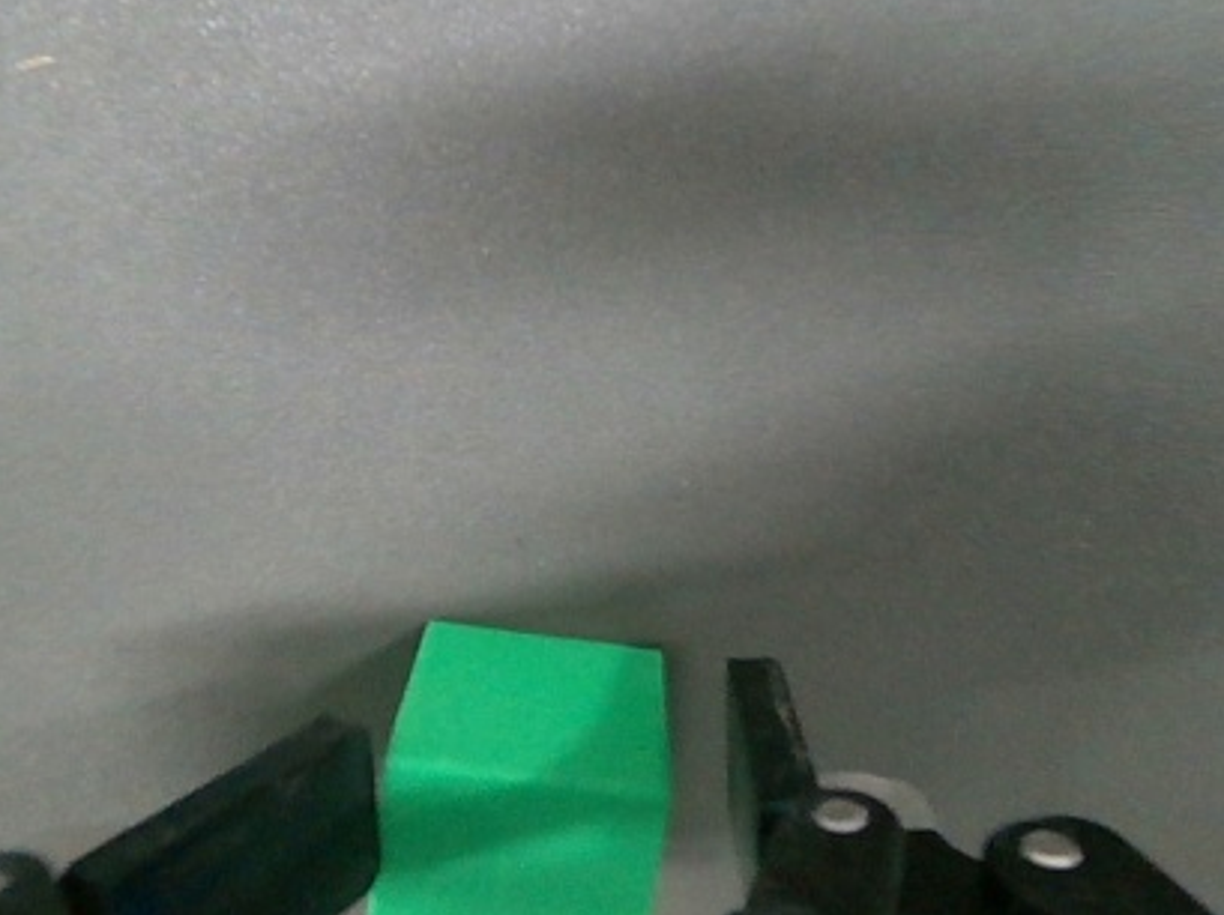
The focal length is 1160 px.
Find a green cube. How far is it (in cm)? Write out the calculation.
Position in the image: (525, 844)
Edge pixels: (380, 807), (666, 840)
Apparent size = sqrt((666 - 380)**2 + (840 - 807)**2) = 288 px
Actual size ~ 3.4 cm
Depth = focal length * actual size / apparent size = 1160 * 3.4 / 288 = 13.7 cm
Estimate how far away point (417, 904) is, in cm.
14.0
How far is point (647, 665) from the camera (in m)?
0.161
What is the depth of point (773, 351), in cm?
15.5
